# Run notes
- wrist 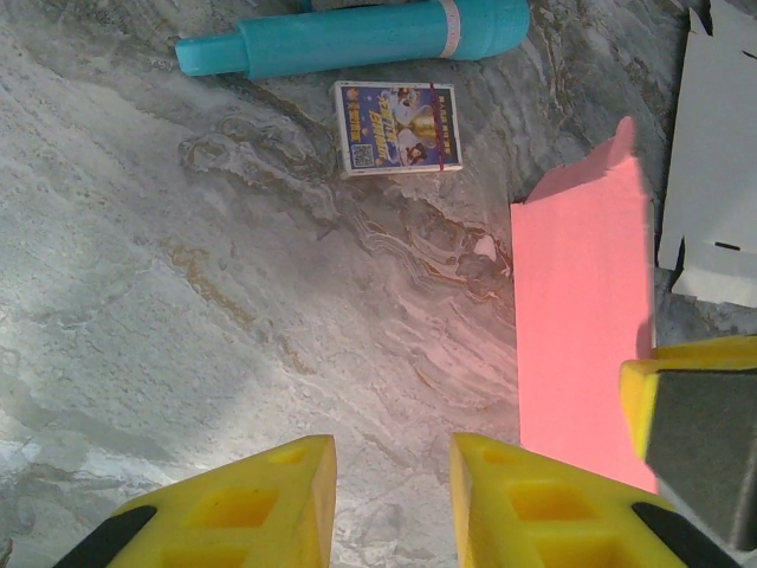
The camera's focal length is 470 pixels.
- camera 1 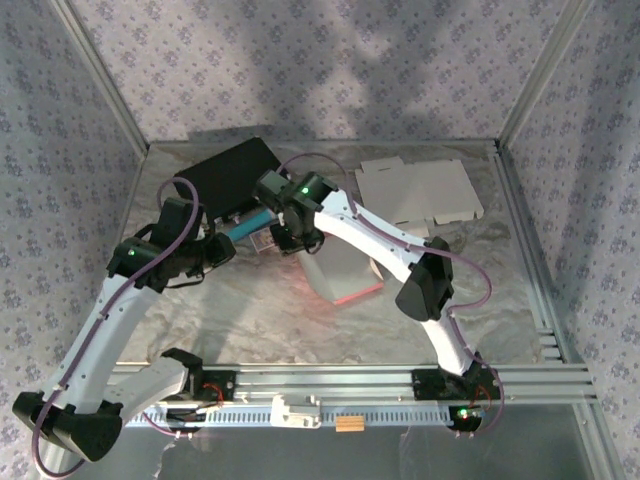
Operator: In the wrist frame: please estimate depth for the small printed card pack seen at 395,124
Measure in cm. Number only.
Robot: 30.9
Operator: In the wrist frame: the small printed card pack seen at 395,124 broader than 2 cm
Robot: Yes
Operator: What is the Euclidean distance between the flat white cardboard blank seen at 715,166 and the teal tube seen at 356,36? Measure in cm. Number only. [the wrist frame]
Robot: 39.5
